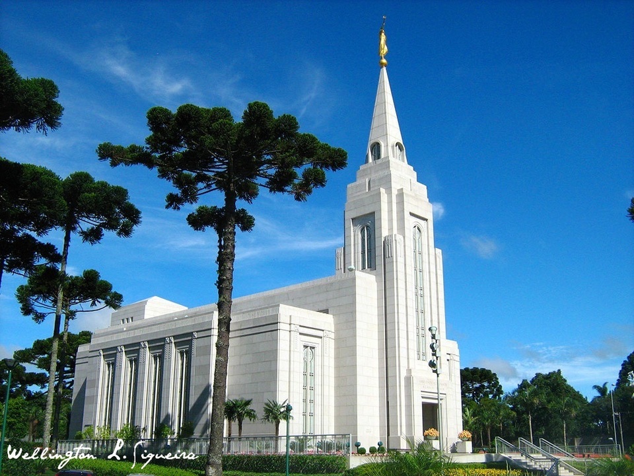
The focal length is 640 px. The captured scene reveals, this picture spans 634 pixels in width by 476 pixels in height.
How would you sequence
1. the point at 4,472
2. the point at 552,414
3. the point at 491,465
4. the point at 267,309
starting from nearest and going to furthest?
1. the point at 4,472
2. the point at 491,465
3. the point at 267,309
4. the point at 552,414

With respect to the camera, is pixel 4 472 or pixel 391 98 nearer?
pixel 4 472

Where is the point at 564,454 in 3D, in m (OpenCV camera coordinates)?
(13.47, 11.78, 35.03)

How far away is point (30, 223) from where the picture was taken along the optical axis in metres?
33.4

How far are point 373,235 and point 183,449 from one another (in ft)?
64.7

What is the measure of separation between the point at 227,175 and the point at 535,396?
55553 millimetres

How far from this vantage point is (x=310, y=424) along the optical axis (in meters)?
39.8

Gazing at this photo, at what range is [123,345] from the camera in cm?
4853

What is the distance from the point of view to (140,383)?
45.5 m

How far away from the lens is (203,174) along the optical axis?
30781mm

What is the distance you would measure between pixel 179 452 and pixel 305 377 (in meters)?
9.00

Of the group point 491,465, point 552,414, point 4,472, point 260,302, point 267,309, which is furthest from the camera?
point 552,414

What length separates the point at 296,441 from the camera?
3475 centimetres

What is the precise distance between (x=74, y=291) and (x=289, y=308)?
13538mm

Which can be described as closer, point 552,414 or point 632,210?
point 632,210

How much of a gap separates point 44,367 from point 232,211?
38.8 meters

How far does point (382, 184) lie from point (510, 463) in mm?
21646

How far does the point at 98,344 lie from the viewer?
168 ft

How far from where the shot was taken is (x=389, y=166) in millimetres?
47625

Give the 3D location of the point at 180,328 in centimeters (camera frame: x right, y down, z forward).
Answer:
(-931, 620, 4391)

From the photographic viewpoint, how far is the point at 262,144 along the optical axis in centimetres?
2927

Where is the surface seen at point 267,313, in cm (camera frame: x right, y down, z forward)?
(-318, 482, 4100)

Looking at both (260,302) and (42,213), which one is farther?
(260,302)
